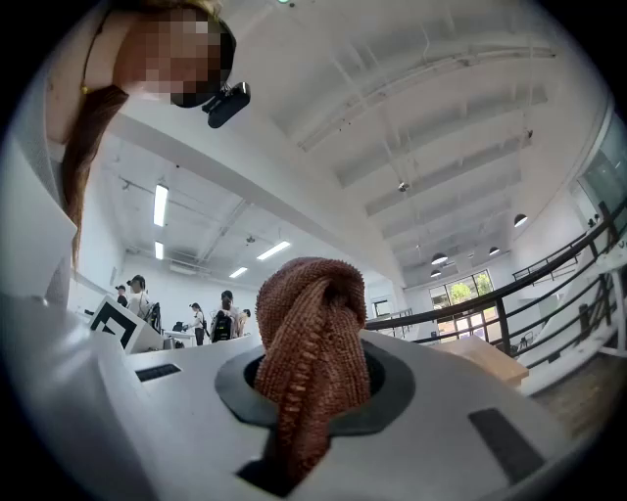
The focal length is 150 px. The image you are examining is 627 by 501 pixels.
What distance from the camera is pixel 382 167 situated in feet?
9.106

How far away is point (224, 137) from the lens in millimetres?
1015

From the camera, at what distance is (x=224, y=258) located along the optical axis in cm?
561.4

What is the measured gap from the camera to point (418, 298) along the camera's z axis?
263.18 inches

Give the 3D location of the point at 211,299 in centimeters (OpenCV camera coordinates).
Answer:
(-479.6, 213.8, 569.3)

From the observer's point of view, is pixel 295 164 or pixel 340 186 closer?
pixel 295 164

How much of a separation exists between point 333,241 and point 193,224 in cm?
399.8

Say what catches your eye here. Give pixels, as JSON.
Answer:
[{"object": "cloth", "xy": [312, 337]}]

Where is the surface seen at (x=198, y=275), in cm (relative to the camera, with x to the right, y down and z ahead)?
(-517.9, 99.6, 540.6)

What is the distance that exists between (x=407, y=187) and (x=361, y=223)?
133.4 cm

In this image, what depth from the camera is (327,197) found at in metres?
2.289

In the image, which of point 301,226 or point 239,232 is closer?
point 301,226

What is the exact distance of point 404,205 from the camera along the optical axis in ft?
12.656

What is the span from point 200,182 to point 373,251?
4.112 meters

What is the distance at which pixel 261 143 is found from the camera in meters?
1.388

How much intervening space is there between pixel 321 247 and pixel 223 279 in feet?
15.557

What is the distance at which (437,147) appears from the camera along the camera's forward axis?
7.160 ft
